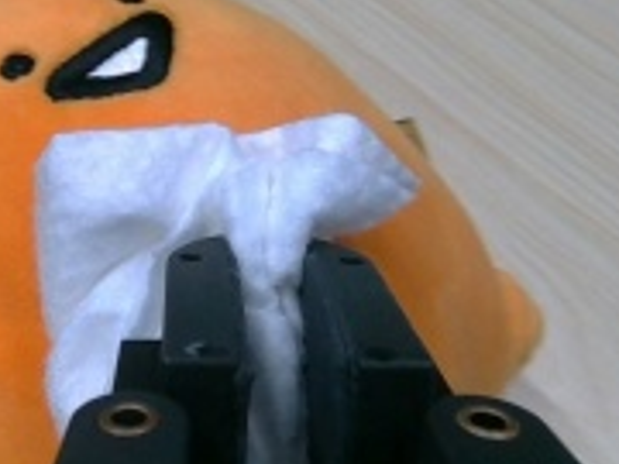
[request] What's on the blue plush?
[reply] The plush is orange, not blue; a white cloth is on it.
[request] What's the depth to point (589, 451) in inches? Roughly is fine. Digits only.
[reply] 8
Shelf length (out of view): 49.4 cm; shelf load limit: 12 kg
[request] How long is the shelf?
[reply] 49.4 cm
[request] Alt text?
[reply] Black gripper pinching white cloth over an orange plush toy
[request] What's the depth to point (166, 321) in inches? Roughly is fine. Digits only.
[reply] 3
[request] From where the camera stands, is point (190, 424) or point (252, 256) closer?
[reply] point (190, 424)
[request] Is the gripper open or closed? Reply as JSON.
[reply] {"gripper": "closed"}
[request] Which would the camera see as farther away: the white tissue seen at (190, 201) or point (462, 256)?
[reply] point (462, 256)
